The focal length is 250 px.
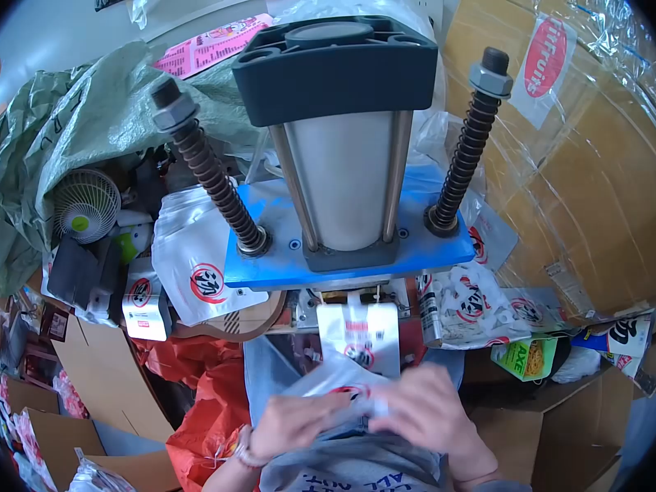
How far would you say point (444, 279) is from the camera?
1.339ft

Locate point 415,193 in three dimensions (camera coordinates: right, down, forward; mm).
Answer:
(89, -53, 241)

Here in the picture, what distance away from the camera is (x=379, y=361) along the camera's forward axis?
0.353m

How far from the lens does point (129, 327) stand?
0.421 m

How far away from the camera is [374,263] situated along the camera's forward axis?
21.1 centimetres

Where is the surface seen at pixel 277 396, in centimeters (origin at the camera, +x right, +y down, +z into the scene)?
(-5.7, 17.4, 24.8)

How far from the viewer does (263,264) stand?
0.724 feet

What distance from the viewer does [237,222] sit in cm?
19.5

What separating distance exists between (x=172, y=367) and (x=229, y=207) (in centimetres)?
102.0

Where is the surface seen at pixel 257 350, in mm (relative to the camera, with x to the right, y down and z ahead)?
(-152, 227, 495)

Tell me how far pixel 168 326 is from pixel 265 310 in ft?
0.737

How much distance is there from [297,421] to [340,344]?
0.173 meters

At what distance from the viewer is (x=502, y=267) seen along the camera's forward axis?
304 mm

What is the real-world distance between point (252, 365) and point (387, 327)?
1.044 ft

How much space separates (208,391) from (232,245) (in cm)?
83.3

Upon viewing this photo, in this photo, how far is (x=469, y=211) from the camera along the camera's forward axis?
29.7cm

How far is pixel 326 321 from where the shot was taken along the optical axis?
386mm
